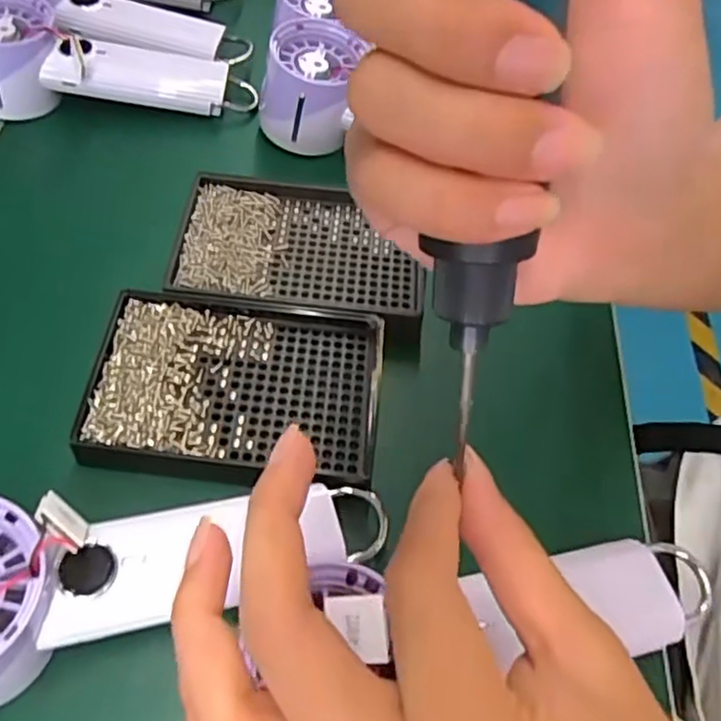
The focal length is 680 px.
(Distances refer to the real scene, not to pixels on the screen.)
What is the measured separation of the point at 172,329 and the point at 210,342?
21 millimetres

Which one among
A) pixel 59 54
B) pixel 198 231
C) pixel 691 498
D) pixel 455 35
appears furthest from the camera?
pixel 691 498

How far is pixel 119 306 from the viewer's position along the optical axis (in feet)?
1.131

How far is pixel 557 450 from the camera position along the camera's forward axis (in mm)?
429

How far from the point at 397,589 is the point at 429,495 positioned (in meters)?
0.030

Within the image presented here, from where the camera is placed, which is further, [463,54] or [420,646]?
[420,646]

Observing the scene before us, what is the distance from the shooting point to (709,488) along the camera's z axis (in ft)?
1.523

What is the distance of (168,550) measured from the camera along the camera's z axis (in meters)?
0.272

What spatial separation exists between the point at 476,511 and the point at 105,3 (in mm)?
445

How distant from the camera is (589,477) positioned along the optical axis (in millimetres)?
416

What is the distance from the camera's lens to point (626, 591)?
299 mm

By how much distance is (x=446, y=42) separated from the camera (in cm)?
13.7

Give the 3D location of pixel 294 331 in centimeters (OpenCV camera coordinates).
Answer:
(-3.5, -1.6, 35.4)

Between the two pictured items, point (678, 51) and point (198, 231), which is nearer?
point (678, 51)

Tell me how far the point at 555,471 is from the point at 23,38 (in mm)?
433

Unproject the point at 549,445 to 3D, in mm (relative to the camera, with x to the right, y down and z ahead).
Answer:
(113, 50, 433)

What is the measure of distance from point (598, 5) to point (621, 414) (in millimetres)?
271

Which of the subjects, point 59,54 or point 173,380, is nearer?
point 173,380

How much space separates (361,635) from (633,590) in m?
0.129

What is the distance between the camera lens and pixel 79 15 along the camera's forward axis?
1.451 ft

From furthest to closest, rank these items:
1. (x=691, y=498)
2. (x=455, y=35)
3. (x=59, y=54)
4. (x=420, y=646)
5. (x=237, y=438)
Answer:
(x=691, y=498) > (x=59, y=54) > (x=237, y=438) > (x=420, y=646) > (x=455, y=35)

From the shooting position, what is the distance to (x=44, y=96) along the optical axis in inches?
16.80

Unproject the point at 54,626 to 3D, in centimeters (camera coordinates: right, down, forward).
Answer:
(-11.2, 9.6, 25.1)
